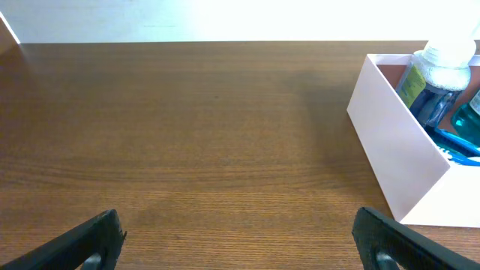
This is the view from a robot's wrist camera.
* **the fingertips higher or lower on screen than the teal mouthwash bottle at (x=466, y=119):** Lower.
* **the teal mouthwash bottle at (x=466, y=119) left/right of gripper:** Right.
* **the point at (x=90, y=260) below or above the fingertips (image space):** Below.
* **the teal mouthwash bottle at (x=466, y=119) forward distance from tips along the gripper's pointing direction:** 237 millimeters.
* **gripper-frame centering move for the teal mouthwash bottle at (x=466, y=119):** Right: 309 millimeters and down: 53 millimeters.
